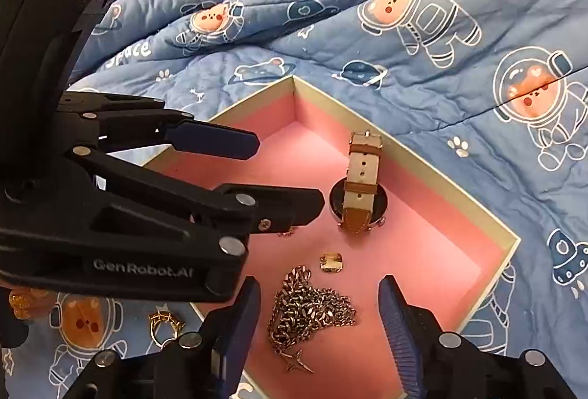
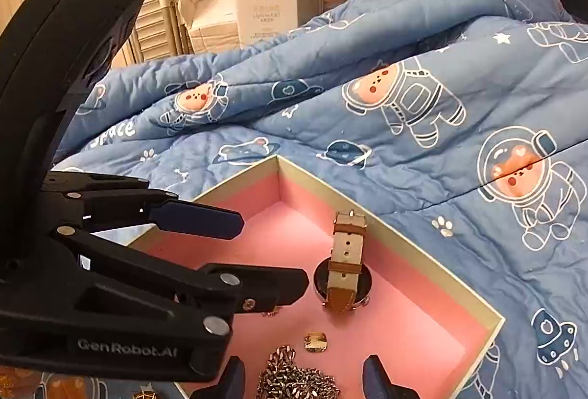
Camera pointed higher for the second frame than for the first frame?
yes
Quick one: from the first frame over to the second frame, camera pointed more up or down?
up
